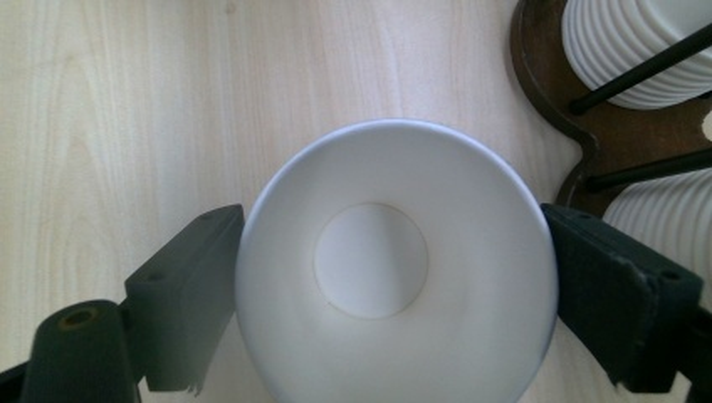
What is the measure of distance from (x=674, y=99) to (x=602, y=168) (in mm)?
40

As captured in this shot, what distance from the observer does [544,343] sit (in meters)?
0.082

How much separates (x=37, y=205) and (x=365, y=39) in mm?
178

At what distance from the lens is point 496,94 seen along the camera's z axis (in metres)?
0.186

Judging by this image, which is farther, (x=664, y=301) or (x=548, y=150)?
(x=548, y=150)

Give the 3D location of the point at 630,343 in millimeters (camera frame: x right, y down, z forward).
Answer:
(50, 26, 66)

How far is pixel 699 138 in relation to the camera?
17.6 cm

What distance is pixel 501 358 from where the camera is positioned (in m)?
0.087

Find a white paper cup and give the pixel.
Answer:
(395, 269)

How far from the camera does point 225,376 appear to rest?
0.167 m

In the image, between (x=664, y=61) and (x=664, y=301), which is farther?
(x=664, y=61)

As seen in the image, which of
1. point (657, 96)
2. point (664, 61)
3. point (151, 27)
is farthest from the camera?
point (151, 27)

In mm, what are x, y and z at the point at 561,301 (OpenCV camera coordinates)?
(48, 24, 85)

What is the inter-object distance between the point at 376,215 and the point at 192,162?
0.095 m

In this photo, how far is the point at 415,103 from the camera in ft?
0.604

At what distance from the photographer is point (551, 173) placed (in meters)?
0.183

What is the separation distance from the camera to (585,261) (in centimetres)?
7.6
